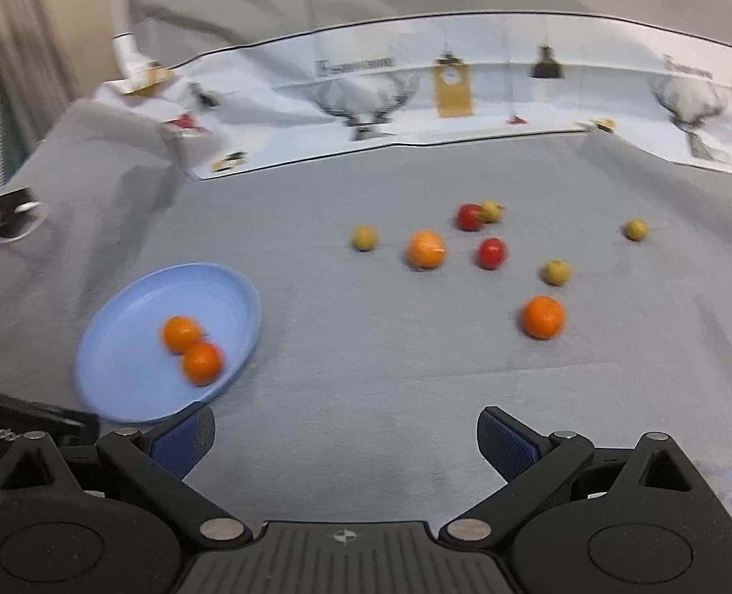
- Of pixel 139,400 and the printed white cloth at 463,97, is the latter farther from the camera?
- Yes
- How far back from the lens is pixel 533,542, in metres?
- 0.052 metres from the camera.
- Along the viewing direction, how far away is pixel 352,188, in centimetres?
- The camera is 55.4 centimetres from pixel 352,188.
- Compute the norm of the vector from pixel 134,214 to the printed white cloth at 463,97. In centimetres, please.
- My estimate is 54.8 centimetres.
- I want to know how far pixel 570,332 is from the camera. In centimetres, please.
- Its depth is about 34.9 centimetres.
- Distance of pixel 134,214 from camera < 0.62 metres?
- Yes
